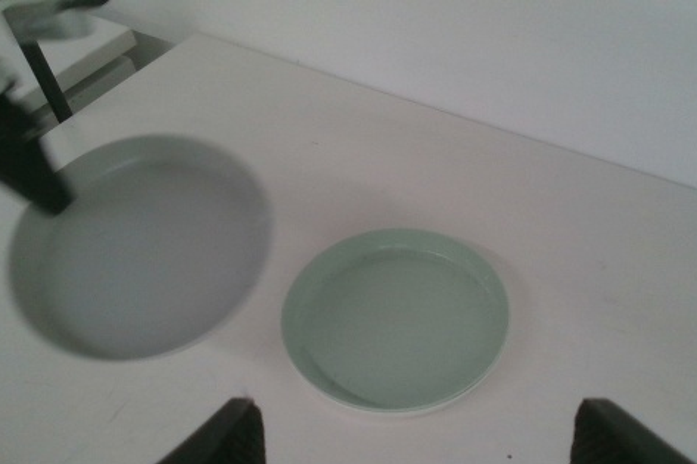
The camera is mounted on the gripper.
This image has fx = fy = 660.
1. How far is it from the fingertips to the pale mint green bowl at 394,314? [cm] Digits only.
43.7
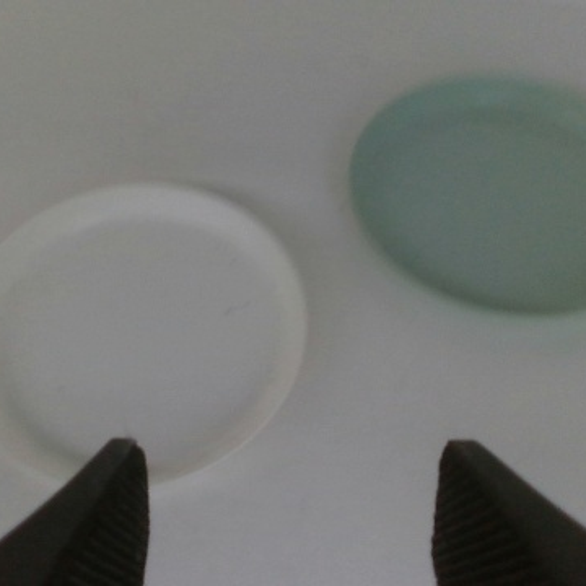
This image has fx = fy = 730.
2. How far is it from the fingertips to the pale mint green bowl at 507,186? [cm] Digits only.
37.6
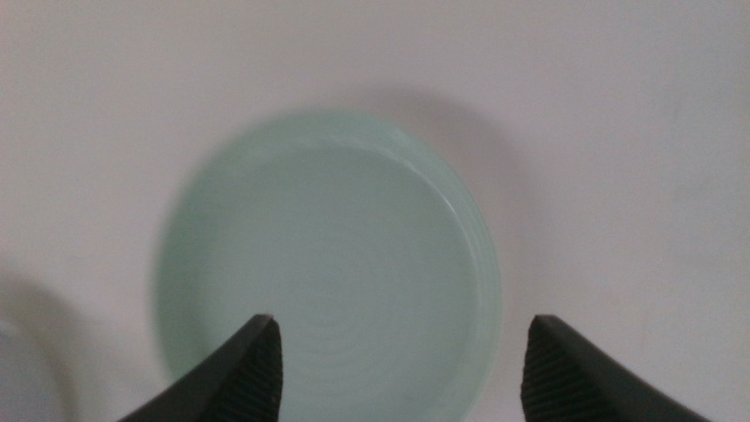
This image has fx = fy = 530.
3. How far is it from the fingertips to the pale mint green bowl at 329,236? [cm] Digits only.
16.2
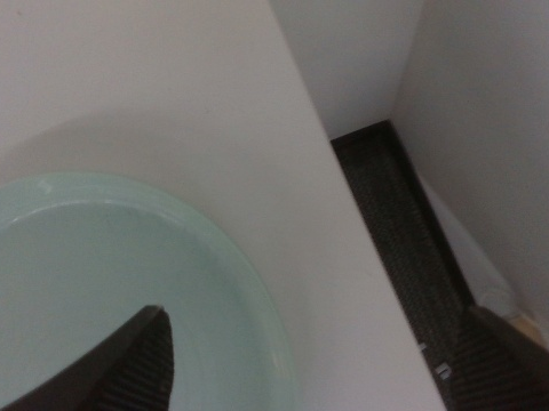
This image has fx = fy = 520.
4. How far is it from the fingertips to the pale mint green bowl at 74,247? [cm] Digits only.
15.1
